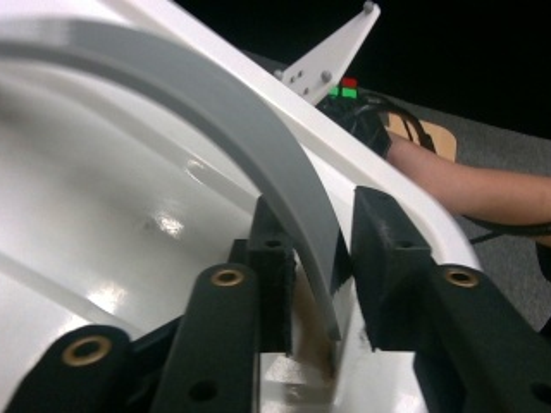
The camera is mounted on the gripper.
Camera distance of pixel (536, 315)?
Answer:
1.033 meters.
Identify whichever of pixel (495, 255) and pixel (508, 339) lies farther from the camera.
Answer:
Pixel (495, 255).
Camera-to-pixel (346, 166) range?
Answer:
0.178 meters.
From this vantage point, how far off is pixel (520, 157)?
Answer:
1.296 meters.
